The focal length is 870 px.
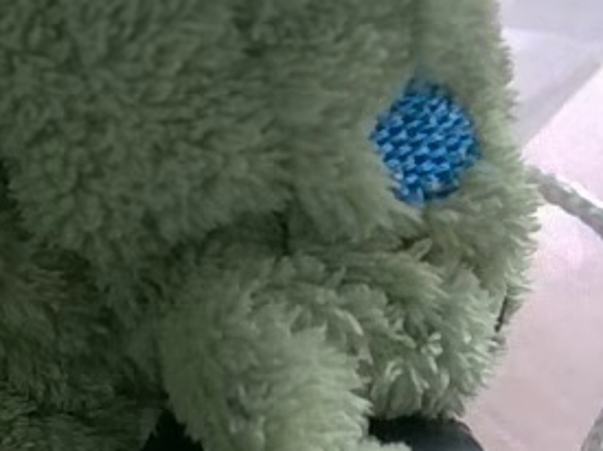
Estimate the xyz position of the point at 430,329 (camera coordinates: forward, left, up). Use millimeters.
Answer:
(72, -10, -9)

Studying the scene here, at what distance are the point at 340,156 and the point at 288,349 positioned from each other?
0.052ft

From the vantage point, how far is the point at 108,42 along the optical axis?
6.3cm

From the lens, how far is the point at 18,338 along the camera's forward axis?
0.07 metres

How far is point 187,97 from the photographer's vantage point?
65 millimetres

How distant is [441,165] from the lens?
0.240 feet

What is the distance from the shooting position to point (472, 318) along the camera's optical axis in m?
0.07

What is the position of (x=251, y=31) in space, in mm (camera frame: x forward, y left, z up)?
(68, 4, 15)

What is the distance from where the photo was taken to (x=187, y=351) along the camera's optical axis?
0.219ft

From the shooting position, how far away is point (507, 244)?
77 millimetres

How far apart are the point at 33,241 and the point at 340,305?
2.6cm

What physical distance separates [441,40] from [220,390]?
33mm

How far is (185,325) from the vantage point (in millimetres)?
68

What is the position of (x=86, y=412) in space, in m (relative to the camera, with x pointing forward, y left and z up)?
(0.078, 0.020, -0.017)

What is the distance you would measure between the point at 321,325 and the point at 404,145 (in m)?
0.02

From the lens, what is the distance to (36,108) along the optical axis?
0.210 feet

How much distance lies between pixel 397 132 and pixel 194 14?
0.02 meters
